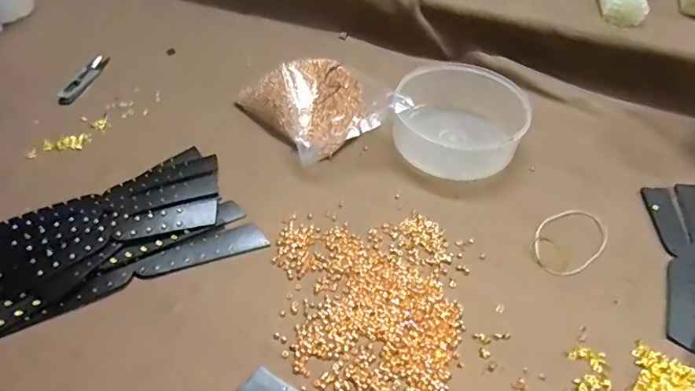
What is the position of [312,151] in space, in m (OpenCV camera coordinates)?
(-0.037, -0.046, 0.486)

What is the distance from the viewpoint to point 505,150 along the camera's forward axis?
1.503 feet

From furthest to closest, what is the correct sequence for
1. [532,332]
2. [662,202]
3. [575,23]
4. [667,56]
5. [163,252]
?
[575,23] > [667,56] > [662,202] > [163,252] > [532,332]

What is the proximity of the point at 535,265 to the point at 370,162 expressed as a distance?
0.193 meters

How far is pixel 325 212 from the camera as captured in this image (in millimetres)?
446

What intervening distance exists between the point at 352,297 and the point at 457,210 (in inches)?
5.60

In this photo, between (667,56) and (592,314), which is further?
(667,56)

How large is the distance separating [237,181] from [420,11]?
0.336m

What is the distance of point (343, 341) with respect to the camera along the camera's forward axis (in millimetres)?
359

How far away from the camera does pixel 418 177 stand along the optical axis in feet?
1.574

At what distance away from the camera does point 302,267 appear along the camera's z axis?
405 millimetres

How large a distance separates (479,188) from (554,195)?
76mm

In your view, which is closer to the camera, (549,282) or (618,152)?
(549,282)

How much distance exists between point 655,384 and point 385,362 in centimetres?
19.9

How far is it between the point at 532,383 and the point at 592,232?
0.168 metres

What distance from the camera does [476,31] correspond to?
599mm

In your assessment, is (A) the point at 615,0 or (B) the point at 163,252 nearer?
(B) the point at 163,252

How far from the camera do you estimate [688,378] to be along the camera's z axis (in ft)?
1.119

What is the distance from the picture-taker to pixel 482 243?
426 mm

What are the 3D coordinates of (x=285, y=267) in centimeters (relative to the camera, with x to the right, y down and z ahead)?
(-5.5, 6.4, 40.5)

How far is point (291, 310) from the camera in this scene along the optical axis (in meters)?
0.378

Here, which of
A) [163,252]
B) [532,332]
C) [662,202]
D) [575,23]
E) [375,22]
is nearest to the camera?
[532,332]

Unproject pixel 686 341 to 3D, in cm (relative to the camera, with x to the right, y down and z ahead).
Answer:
(26.9, 11.6, 36.3)
